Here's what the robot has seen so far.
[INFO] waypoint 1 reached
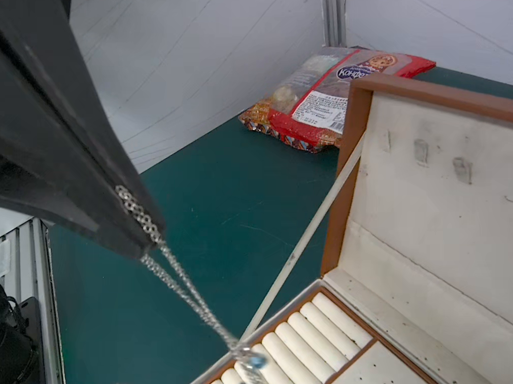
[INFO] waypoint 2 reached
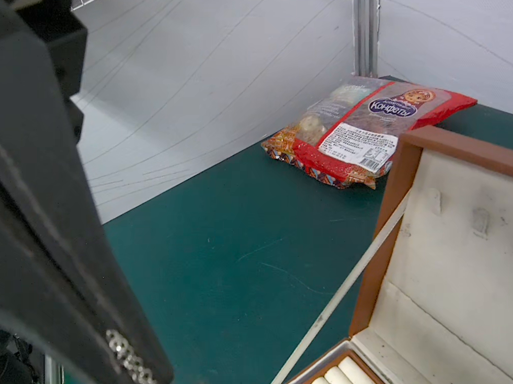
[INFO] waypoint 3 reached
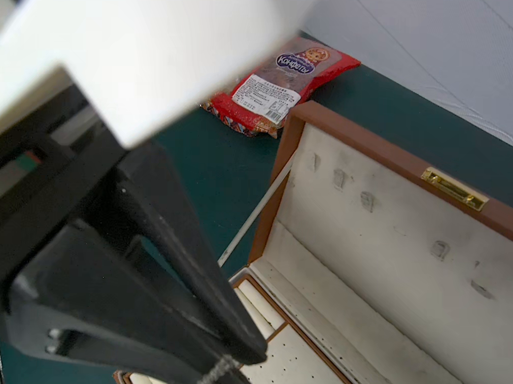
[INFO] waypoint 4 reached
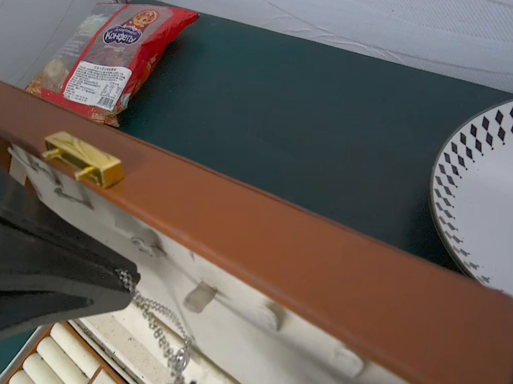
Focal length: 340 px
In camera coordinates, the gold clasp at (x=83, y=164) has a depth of 10.0 cm.
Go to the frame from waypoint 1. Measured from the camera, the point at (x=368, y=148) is 28.9 cm away.
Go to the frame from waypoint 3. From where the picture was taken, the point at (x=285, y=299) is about 35.9 cm away.
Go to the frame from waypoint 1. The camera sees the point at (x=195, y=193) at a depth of 57.9 cm.
